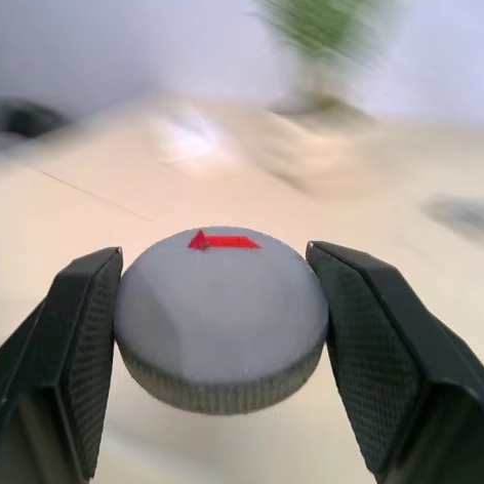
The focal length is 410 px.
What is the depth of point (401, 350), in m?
0.060
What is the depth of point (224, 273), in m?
0.089
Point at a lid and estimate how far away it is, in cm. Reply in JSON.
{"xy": [219, 315], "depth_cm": 8.0}
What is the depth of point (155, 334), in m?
0.079
